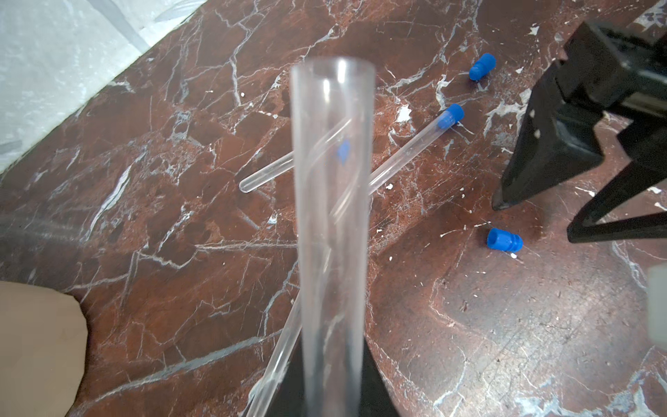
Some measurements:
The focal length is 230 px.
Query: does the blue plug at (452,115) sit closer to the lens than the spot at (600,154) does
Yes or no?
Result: no
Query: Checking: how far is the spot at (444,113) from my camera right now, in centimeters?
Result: Roughly 22.4 centimeters from the viewpoint.
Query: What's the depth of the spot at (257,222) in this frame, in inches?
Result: Somewhere near 9.7 inches.
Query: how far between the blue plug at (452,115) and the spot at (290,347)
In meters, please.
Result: 0.249 meters or so.
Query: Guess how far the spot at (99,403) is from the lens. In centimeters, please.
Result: Approximately 22.8 centimeters.
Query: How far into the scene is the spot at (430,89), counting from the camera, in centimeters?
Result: Around 24.9 centimeters.
